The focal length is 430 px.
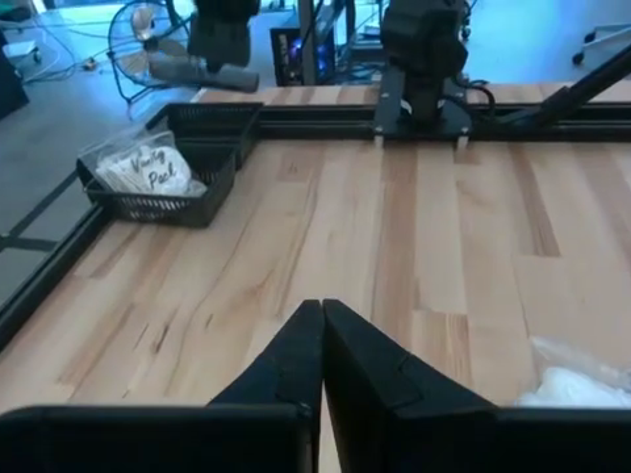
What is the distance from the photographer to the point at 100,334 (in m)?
0.375

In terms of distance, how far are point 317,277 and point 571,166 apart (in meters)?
0.338

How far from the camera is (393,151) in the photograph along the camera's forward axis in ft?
1.881

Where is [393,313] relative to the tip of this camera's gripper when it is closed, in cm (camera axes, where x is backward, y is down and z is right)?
(-26.1, 4.6, 6.4)

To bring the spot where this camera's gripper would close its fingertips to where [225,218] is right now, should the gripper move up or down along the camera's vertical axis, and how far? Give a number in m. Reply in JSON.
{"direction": "up", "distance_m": 0.041}

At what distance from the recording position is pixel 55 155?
8.291 feet

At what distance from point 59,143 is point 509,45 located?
10.210ft

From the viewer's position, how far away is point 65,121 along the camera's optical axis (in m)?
2.916

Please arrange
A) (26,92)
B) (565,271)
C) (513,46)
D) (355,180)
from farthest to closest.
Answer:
1. (26,92)
2. (513,46)
3. (355,180)
4. (565,271)

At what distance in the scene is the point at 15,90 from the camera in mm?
3151

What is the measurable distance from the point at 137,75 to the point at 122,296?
9.966ft

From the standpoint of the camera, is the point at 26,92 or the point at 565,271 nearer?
the point at 565,271

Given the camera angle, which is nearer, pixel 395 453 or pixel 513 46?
pixel 395 453

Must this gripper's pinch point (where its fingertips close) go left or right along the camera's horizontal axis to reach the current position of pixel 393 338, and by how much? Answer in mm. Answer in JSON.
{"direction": "right", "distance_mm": 60}

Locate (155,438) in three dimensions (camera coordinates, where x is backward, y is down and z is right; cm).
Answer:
(-3.3, 1.6, -1.3)

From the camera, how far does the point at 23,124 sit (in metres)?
2.949

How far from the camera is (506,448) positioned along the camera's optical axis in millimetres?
36

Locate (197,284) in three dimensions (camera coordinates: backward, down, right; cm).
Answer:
(-41.5, 4.7, -11.7)

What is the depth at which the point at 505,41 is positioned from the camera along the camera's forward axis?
309.2cm

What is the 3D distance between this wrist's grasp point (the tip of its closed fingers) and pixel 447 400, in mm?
52

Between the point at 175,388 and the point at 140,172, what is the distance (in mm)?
262

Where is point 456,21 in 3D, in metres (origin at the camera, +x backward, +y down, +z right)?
(-0.495, -0.245, 0.160)

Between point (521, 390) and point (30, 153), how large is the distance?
3077mm

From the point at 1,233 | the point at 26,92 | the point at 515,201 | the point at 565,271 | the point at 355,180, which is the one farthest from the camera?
the point at 26,92

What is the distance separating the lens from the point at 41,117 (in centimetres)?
302.0

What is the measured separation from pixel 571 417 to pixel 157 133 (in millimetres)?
561

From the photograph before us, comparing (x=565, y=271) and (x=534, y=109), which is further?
(x=534, y=109)
